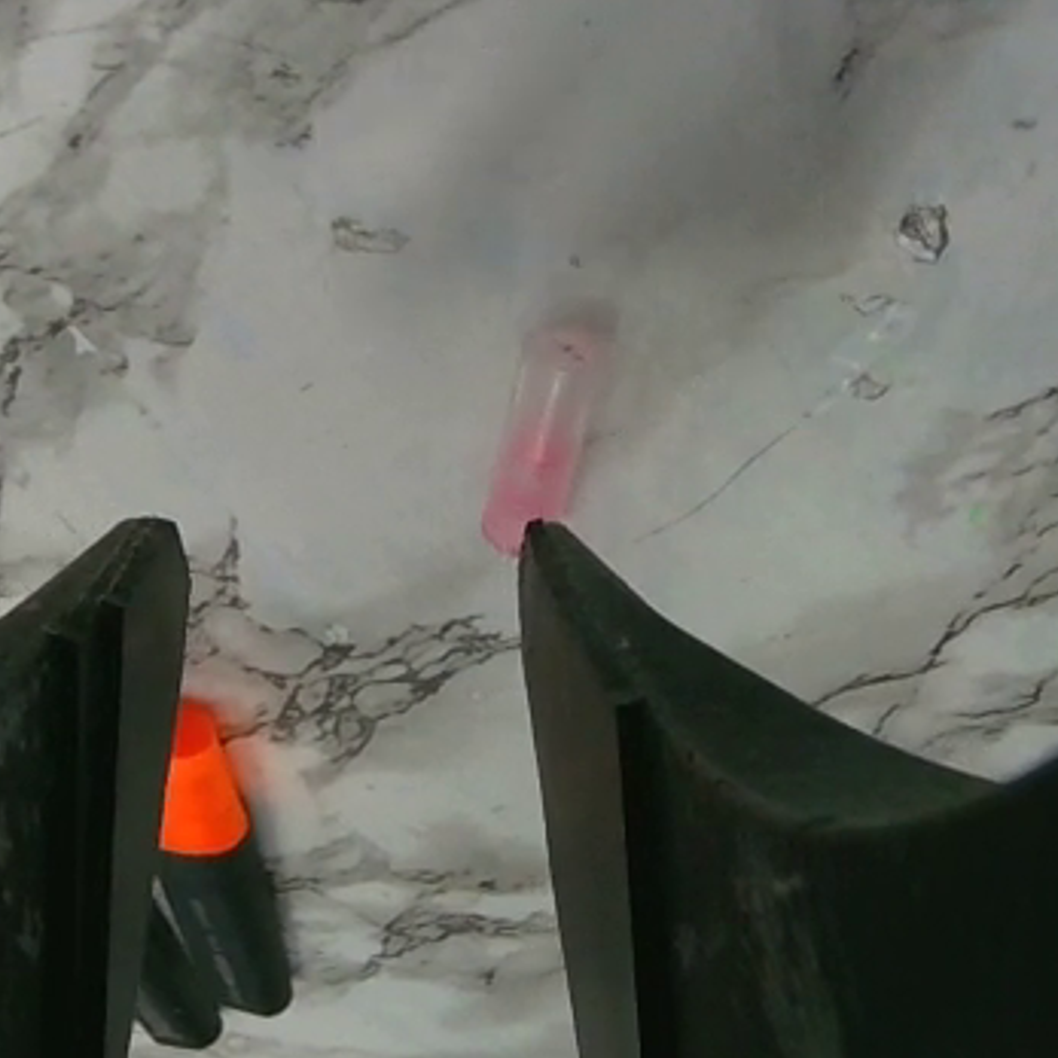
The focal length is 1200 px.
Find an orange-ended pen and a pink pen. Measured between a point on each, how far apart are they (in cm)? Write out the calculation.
Orange-ended pen: at (218, 888), depth ≈ 27.3 cm
Pink pen: at (562, 358), depth ≈ 18.6 cm
Offset in the image plane ≈ 13.6 cm
Depth offset = 27.3 − 18.6 = 8.7 cm
Distance = √(offset in the image plane² + depth offset²) = √(13.6² + 8.7²) = 16.1 cm
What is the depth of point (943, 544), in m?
0.182
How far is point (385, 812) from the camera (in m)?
0.263
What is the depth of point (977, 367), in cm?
16.5
